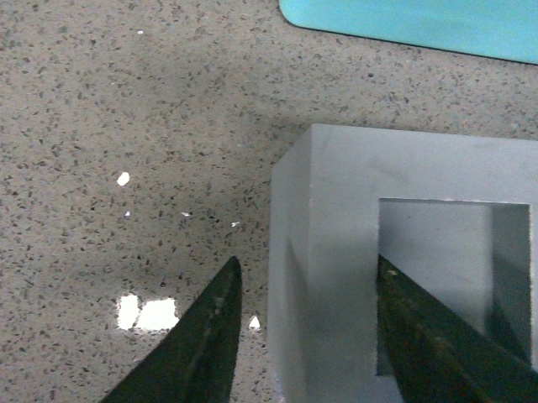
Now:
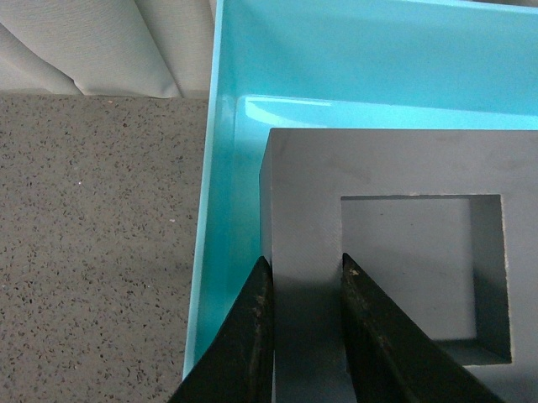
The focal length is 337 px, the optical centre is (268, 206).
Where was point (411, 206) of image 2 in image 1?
moved
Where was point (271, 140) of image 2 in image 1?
moved
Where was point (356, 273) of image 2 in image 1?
on the gripper
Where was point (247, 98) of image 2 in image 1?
out of view
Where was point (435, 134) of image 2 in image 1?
moved
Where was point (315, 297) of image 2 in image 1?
moved
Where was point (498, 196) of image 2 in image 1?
moved
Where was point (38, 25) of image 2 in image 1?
out of view
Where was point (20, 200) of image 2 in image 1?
out of view
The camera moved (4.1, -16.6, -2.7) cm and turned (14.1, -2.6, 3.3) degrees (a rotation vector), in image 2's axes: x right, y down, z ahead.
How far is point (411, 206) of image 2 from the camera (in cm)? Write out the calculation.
In image 1: it moved, so can't triangulate
Depth by eye ≈ 10.8 cm
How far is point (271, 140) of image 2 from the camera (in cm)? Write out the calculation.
In image 1: it moved, so can't triangulate
Depth by eye ≈ 9.6 cm
